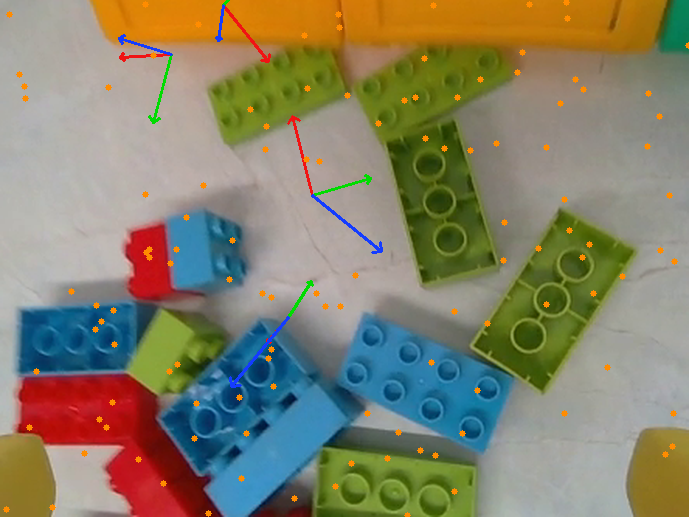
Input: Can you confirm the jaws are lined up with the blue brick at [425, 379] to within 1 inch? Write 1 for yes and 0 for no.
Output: 0
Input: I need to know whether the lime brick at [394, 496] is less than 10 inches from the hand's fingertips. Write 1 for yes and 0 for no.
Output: 1
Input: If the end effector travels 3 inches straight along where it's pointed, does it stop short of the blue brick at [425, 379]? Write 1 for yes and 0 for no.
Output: 1
